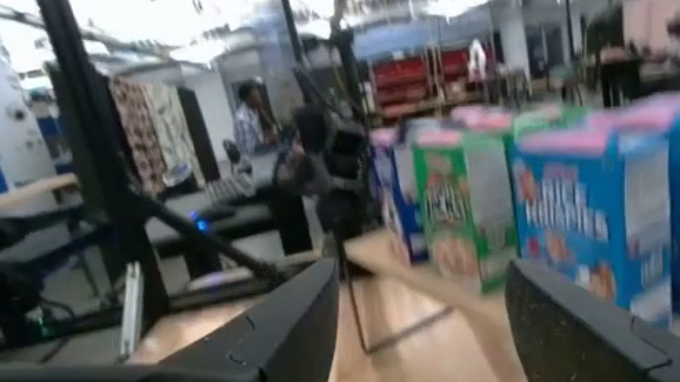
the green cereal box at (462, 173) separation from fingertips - 24.0 centimeters
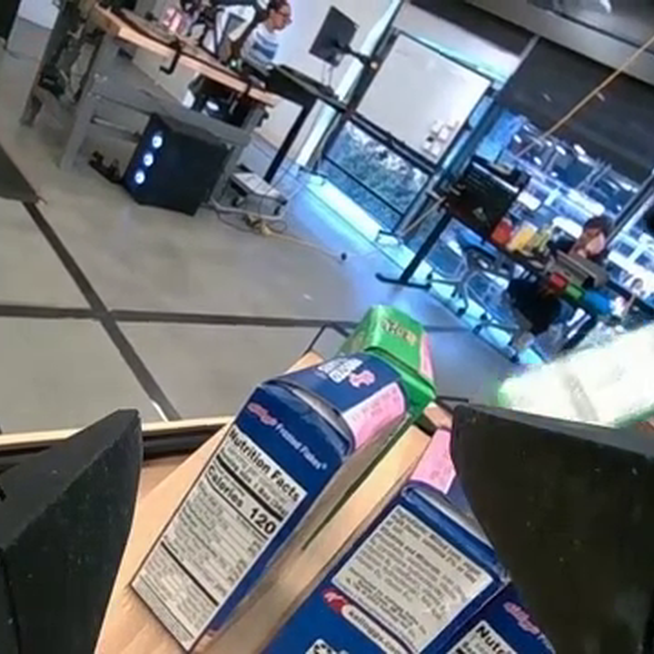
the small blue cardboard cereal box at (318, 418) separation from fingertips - 9.3 centimeters
